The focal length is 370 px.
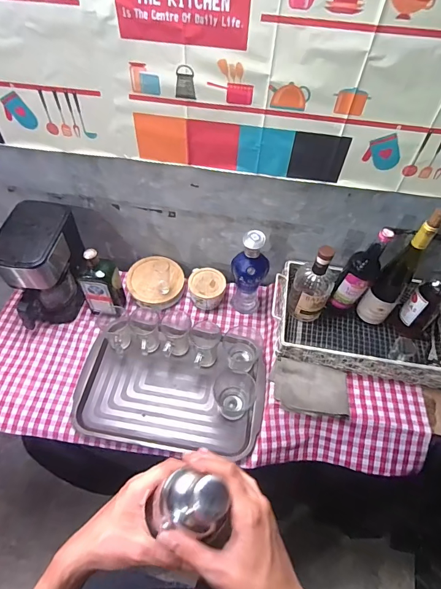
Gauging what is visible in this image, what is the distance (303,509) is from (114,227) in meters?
1.128

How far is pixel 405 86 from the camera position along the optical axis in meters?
0.602

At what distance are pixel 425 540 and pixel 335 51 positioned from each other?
1.285m

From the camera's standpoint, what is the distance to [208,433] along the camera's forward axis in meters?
0.822

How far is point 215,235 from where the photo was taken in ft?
3.086

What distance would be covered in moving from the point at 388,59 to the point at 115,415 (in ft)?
2.791

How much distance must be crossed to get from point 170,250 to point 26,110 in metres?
0.452

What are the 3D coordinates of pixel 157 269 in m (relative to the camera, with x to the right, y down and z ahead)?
(-0.158, -0.064, 0.911)

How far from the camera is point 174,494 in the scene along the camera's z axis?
14.66 inches

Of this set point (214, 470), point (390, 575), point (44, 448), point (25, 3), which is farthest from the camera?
point (390, 575)

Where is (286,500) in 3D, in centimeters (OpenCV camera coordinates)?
(22.7, 71.2, 129.1)

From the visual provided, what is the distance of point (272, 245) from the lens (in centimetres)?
93.6

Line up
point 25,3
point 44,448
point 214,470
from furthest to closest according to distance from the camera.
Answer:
point 44,448 > point 25,3 > point 214,470

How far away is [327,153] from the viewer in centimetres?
71.5

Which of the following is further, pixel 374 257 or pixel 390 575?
pixel 390 575

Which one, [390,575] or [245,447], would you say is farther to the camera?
[390,575]

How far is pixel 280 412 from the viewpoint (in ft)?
2.726

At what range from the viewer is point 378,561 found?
4.086 feet

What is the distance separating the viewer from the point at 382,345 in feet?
2.959

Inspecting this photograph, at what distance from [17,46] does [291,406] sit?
887mm

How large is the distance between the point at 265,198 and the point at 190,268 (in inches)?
11.91

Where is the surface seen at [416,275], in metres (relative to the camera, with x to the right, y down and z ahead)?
(0.483, -0.047, 0.917)

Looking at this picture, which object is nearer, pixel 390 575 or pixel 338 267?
pixel 338 267
